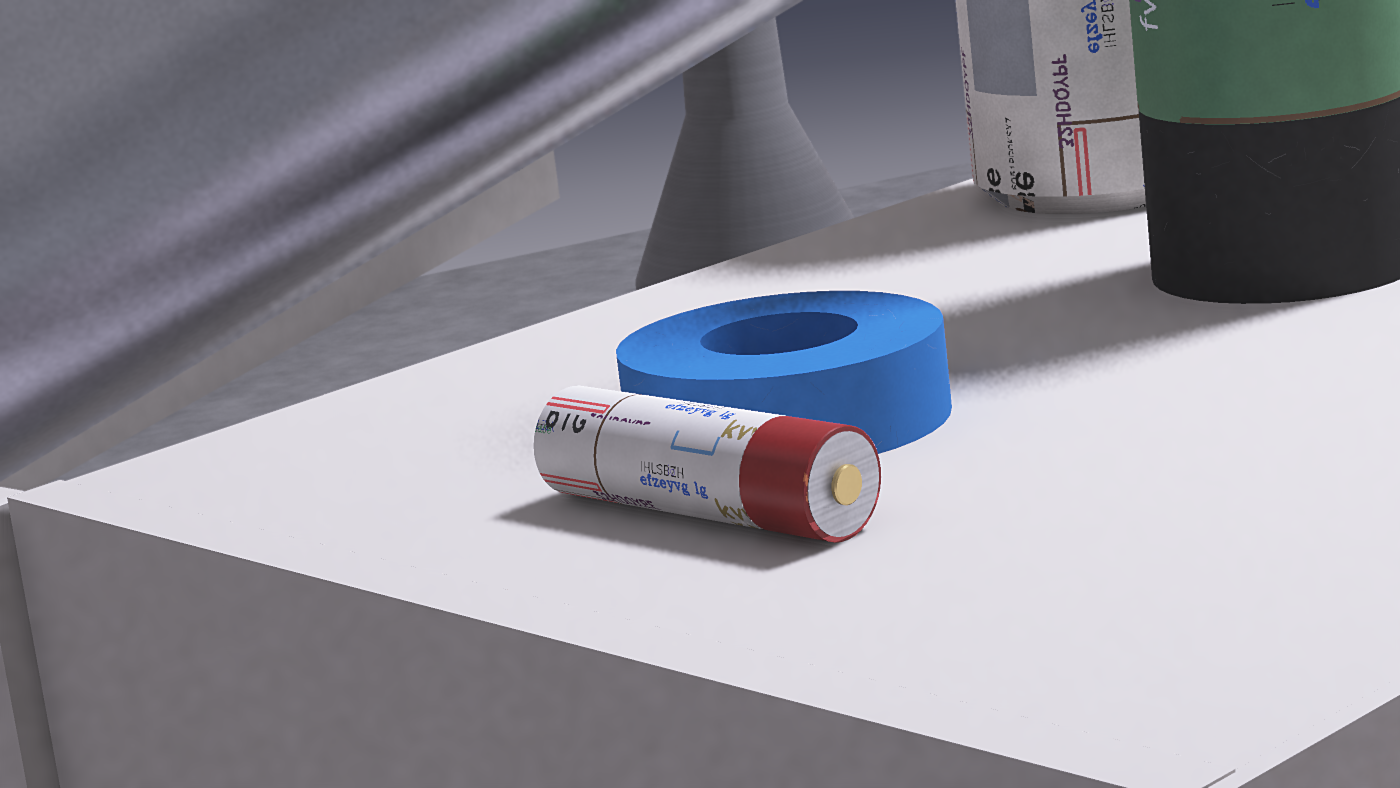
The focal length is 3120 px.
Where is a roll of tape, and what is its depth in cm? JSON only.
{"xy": [837, 380], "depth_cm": 59.9}
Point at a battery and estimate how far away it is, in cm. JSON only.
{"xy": [710, 462], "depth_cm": 56.2}
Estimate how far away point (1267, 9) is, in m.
0.662
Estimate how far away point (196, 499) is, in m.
0.631
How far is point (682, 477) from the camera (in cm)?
56.7
